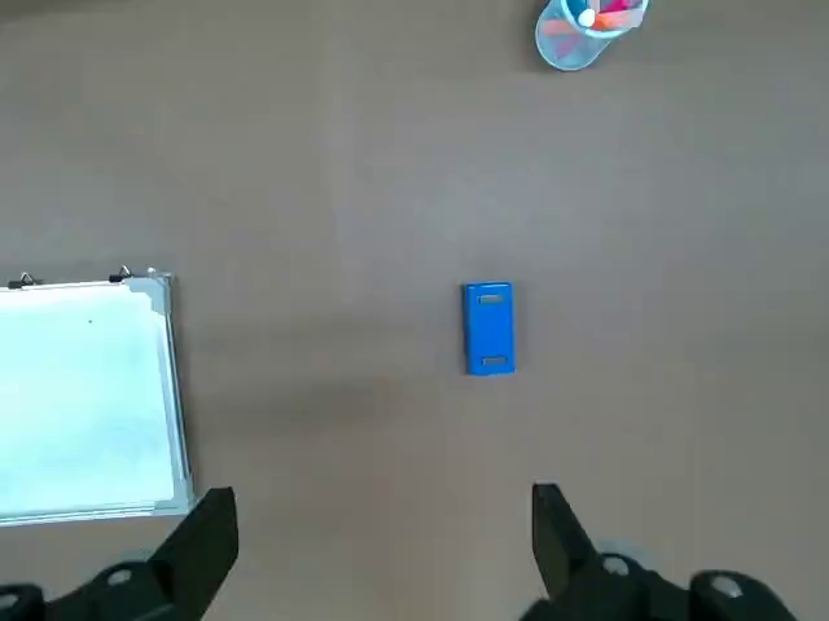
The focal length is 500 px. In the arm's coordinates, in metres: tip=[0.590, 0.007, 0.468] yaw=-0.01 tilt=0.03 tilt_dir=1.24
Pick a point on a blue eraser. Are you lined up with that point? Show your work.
Blue eraser: at (487, 300)
Going straight down, the gripper lands at: (406, 326)
Error right in the image: about 0.093 m
Error up in the image: about 0.032 m
Image right, in the arm's axes = (cos(yaw), sin(yaw)) = (cos(-0.01), sin(-0.01)) = (1.000, -0.010)
Image up, in the arm's axes = (-sin(yaw), cos(yaw)) = (0.010, 1.000)
Move = error right * image right + error up * image up = 0.093 * (1.000, -0.010) + 0.032 * (0.010, 1.000) = (0.093, 0.031) m
New position = tip + move = (0.590, 0.007) + (0.093, 0.031) = (0.683, 0.038) m
Distance to move = sqrt(0.093^2 + 0.031^2) = 0.098 m
Lined up (within 0.02 m)? 0.098 >= 0.02, so no
